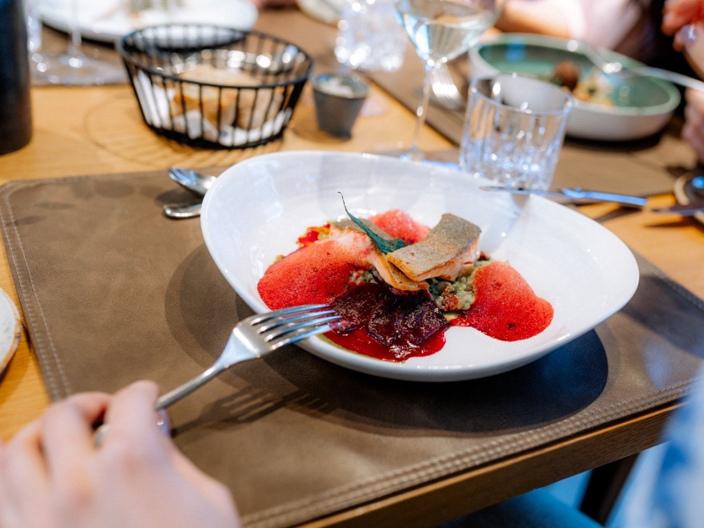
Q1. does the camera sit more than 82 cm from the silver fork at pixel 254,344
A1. No.

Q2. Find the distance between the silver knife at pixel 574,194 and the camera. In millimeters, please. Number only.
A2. 703

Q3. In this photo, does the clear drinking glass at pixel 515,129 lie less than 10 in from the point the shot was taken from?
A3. No.

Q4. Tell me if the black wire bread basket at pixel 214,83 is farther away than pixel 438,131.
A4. No.

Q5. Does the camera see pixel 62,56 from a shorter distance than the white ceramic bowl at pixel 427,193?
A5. No.

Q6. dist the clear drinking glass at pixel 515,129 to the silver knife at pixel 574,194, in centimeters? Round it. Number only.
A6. 7

